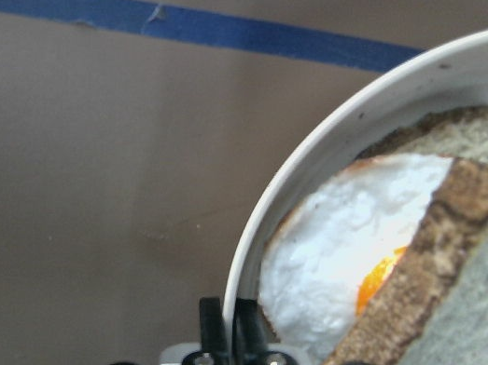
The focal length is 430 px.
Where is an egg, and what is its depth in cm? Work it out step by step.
Position in the image: (335, 248)
Edges: (275, 332), (402, 154)
Span in the image = √((402 - 275)² + (332 - 154)²) = 219 px
True span ≈ 7.9 cm
Depth = focal length · true span / span in the image = 430 · 7.9 / 219 = 15.5 cm
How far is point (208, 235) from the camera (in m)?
0.167
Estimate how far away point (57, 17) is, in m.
0.137
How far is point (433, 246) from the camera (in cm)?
14.3
